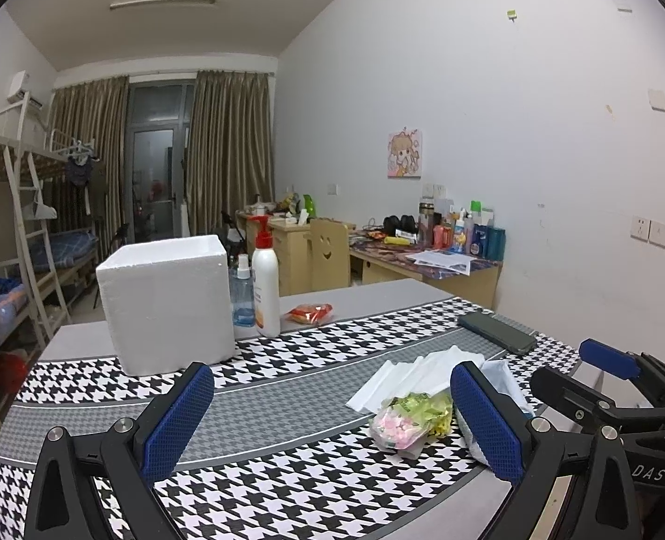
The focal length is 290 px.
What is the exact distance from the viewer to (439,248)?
4.288 feet

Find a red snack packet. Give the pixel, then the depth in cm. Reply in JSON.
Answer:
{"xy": [310, 313], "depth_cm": 51.2}

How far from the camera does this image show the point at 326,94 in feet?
7.684

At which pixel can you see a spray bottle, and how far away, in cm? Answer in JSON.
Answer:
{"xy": [241, 295], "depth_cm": 48.8}

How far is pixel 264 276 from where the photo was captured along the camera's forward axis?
1.419 ft

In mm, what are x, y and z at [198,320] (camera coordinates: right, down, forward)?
(-173, 64, 340)

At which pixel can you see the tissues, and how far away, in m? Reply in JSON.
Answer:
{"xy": [423, 370], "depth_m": 0.297}

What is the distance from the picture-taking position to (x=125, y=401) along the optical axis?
0.858 feet

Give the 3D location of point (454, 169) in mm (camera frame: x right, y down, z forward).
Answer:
(635, -532, 1343)

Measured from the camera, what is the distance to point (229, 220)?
310.7 centimetres

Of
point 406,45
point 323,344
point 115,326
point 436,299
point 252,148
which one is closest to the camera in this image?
point 115,326

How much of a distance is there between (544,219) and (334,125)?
6.300 ft

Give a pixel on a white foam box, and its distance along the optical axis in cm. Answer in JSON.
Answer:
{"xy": [166, 305], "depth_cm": 31.4}

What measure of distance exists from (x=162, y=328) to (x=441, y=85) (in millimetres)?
1691

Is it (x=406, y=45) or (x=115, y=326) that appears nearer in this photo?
(x=115, y=326)

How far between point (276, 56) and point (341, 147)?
2567 mm

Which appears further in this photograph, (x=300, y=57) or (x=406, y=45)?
(x=300, y=57)

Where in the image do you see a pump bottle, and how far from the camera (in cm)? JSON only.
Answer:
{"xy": [266, 282], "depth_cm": 43.4}

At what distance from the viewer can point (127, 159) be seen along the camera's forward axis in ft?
9.390

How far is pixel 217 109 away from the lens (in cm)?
317.8

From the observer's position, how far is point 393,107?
1646 millimetres

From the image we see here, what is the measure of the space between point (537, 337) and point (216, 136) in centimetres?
392.4
